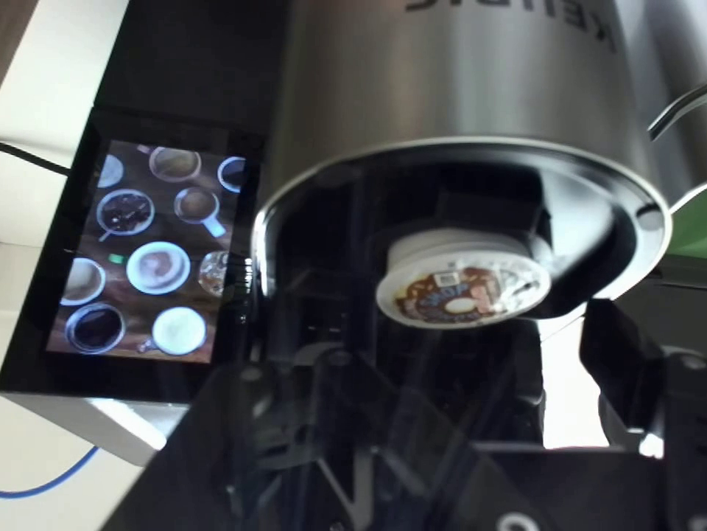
Query: is point <561, 65> more distant from the lens than point <673, 277>
Result: No.
Query: Determine whether point <425, 338> is located at a distance greater than 0.092 metres from the camera.
Result: Yes.
Query: Which sits in front relative to the camera, the capsule seen at <464, 287> or point <432, 385>?
Result: The capsule seen at <464, 287>.
Query: quick check: point <491, 307> or point <417, 382> closer to cam?
Result: Point <491, 307>.
Query: What distance is point <489, 169> from the camera at?
Result: About 0.130 metres.
Query: need distance the capsule seen at <464, 287> to point <673, 277>
Result: About 0.243 metres.
